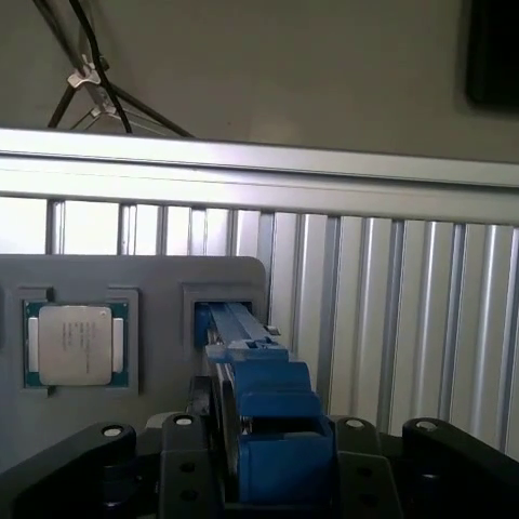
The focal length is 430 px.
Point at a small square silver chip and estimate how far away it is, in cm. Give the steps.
Pixel: (74, 334)
Edges: (75, 306), (75, 385)
Span in the image = 385 - 306 = 79 px
Actual span ~ 4.2 cm
Distance = focal length * actual span / span in the image = 430 * 4.2 / 79 = 22.9 cm
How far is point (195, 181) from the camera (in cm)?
24.6
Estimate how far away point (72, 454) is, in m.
0.092
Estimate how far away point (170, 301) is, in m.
0.236
